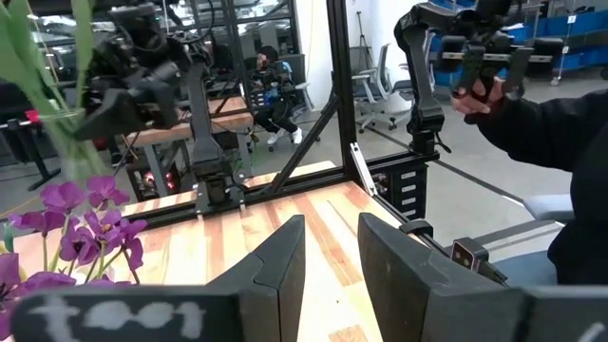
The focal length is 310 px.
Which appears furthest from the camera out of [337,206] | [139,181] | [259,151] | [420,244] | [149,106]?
[259,151]

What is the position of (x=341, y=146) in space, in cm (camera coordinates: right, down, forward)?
(9.7, -7.4, 84.5)

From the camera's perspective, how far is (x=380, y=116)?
4.34m

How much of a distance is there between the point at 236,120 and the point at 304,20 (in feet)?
9.50

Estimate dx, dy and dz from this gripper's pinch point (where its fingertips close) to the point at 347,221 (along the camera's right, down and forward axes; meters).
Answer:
(0.081, 0.087, 0.571)

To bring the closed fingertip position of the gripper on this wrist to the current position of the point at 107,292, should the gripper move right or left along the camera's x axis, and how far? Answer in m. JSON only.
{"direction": "left", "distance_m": 0.033}

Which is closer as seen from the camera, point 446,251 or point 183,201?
point 446,251

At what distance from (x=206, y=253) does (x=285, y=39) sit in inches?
166.54

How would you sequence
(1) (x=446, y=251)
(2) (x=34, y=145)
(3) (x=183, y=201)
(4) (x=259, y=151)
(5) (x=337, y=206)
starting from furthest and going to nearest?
(2) (x=34, y=145) > (4) (x=259, y=151) > (3) (x=183, y=201) > (5) (x=337, y=206) > (1) (x=446, y=251)

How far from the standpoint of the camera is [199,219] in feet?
2.54

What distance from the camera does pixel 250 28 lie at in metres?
4.26

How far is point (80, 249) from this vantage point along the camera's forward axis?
0.21m

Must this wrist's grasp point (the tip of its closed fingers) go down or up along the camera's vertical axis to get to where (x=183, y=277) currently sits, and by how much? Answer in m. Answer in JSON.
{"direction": "down", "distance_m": 0.176}

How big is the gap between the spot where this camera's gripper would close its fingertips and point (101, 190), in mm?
228

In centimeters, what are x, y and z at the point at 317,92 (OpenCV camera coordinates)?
(15.3, -105.7, 400.8)

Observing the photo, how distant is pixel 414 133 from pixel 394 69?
3553 mm

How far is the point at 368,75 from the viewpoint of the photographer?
416.2cm

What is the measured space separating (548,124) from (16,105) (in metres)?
5.10

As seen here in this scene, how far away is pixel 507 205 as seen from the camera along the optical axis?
2262mm

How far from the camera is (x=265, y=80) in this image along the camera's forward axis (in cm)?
313.3

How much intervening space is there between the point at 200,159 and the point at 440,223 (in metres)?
1.92

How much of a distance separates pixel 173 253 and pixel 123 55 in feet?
1.36

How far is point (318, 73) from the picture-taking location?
395.9cm

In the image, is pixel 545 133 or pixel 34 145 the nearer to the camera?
pixel 545 133

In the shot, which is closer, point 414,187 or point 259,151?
point 414,187

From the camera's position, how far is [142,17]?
0.42 metres

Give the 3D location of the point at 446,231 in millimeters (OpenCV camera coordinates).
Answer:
(960, 391, 2085)
